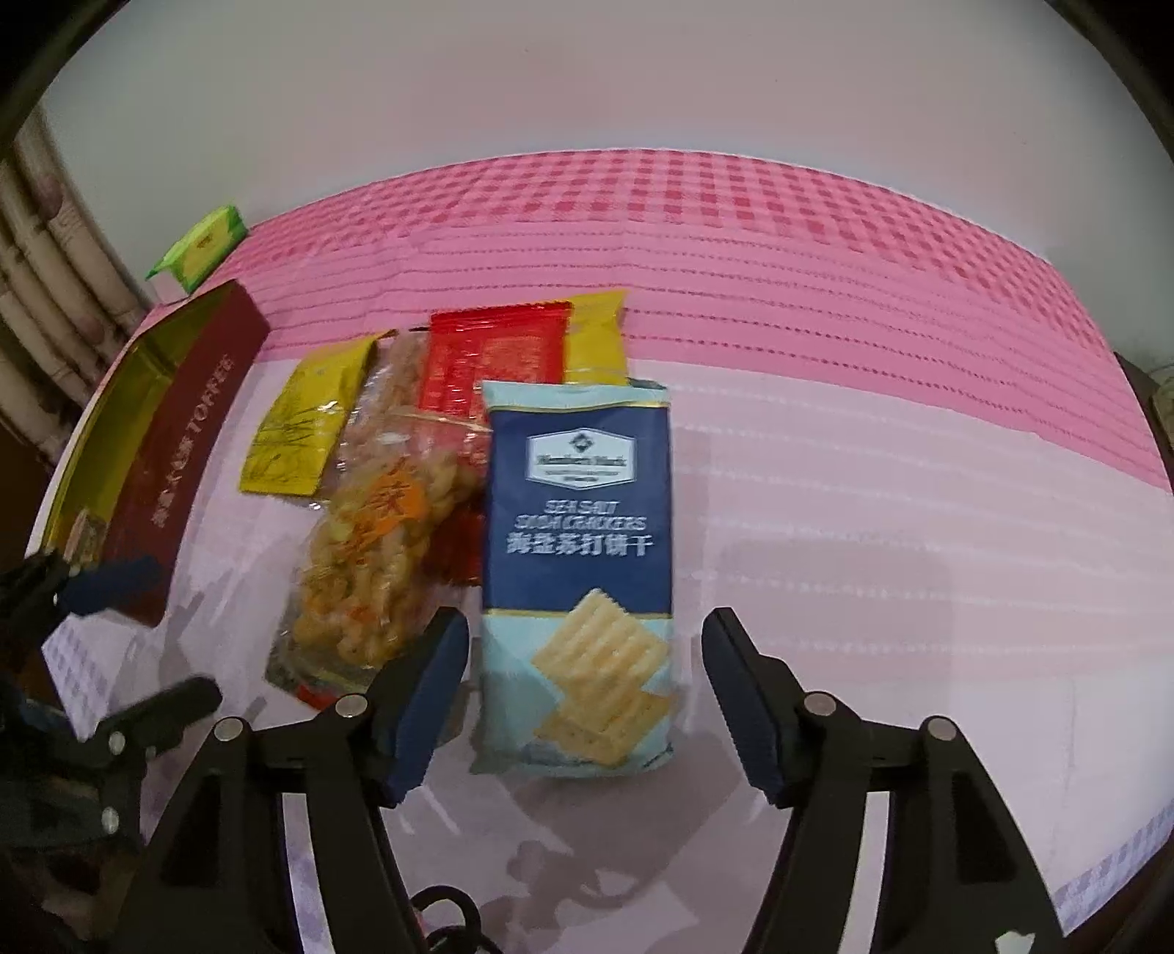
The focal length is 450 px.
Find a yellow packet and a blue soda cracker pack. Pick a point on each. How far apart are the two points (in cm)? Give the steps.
Yellow packet: pixel (295, 439), depth ≈ 17.6 cm
Blue soda cracker pack: pixel (577, 597), depth ≈ 11.6 cm
Gap across the image ≈ 14.1 cm
Depth gap = 17.6 − 11.6 = 6.0 cm
Distance = √(gap across the image² + depth gap²) = √(14.1² + 6.0²) = 15.3 cm
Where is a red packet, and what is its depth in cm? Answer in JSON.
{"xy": [511, 343], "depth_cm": 16.4}
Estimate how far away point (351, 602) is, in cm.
10.6
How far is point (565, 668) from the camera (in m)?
0.110
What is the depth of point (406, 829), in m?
0.112
